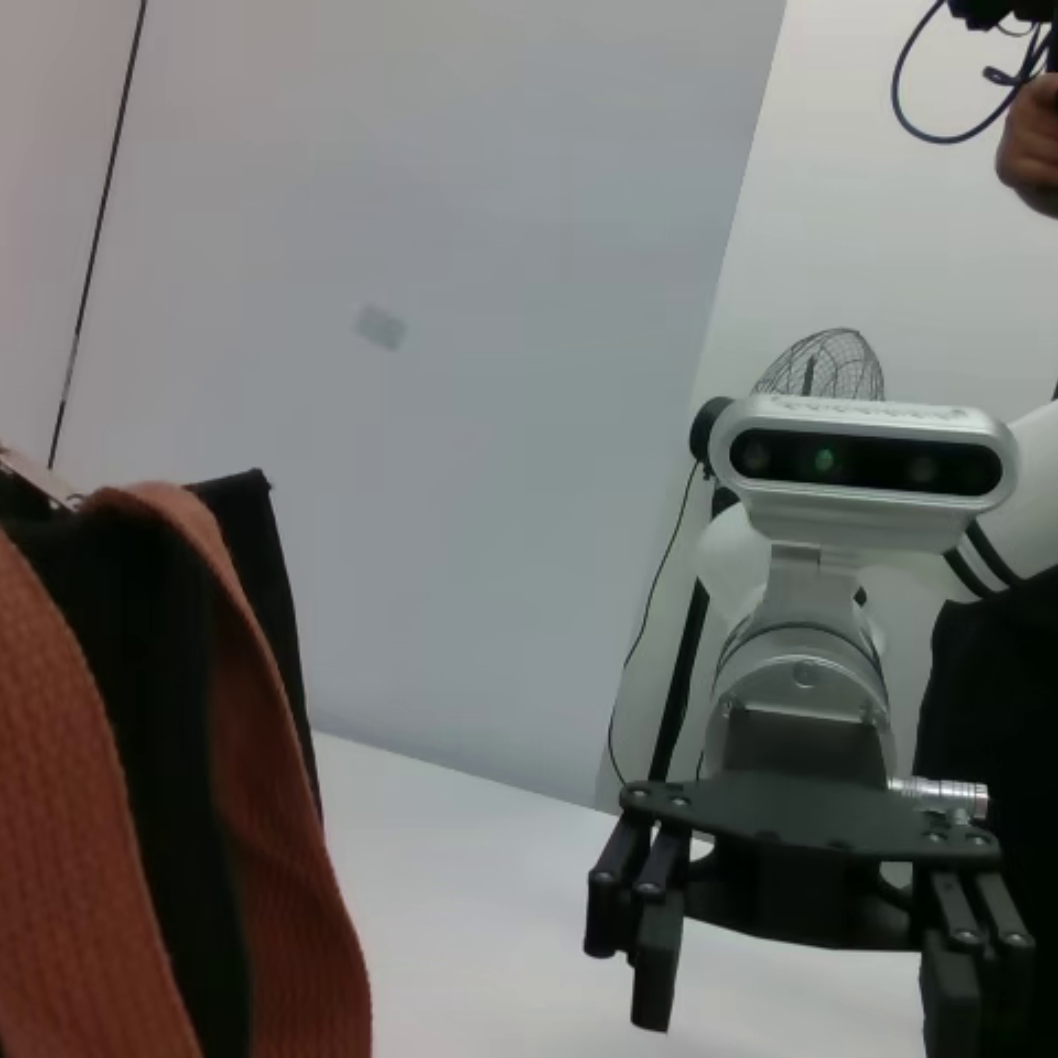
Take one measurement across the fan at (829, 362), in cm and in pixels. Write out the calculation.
True span ≈ 18.4 cm
Opposite edges: (776, 359), (879, 366)
Span in the image = √((879 - 776)² + (366 - 359)²) = 103 px
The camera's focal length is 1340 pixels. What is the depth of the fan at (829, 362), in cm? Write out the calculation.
Distance from the camera = focal length · true span / span in the image = 1340 · 18.4 / 103 = 239.4 cm
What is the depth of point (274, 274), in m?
0.859
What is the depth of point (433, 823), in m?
0.697
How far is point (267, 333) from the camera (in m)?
0.863
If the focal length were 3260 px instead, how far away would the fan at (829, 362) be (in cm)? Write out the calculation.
Distance from the camera = focal length · true span / span in the image = 3260 · 18.4 / 103 = 582.4 cm
